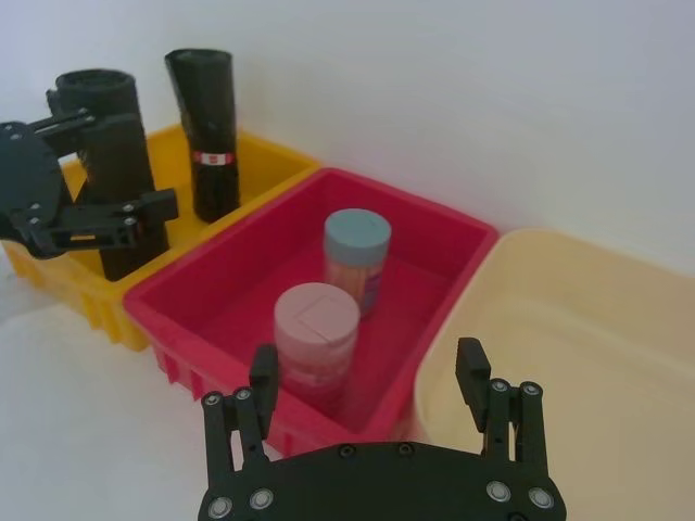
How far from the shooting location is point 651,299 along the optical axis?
1.100 ft

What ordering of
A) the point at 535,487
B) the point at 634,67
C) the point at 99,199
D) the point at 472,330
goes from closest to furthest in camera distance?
the point at 535,487 < the point at 634,67 < the point at 99,199 < the point at 472,330

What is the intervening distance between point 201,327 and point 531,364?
10.34 inches

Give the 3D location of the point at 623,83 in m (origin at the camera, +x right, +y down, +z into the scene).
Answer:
(0.185, -0.120, 0.284)

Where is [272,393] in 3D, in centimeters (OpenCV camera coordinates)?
(-2.8, 4.7, 15.2)

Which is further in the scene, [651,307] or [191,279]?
[651,307]

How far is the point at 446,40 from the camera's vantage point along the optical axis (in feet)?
1.091

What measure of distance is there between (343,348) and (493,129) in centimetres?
22.3

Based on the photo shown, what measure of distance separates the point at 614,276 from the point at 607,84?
14.8 cm

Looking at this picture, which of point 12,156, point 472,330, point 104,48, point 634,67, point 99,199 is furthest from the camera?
point 104,48

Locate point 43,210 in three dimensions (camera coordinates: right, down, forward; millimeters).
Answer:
(-152, -25, 210)

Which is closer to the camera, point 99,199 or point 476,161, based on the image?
point 99,199

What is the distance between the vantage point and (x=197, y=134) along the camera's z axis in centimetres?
38.0

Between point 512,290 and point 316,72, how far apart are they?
27.4 cm

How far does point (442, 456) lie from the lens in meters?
0.108

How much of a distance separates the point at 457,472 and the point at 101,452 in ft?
0.814

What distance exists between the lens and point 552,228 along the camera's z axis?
0.361m

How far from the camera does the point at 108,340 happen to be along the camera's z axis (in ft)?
1.037

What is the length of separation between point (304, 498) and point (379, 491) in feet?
0.057

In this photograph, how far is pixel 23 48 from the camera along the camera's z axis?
621mm

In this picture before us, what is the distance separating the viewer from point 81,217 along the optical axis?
0.719 feet

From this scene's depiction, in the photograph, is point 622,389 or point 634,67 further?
point 622,389

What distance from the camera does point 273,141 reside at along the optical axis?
47.6cm
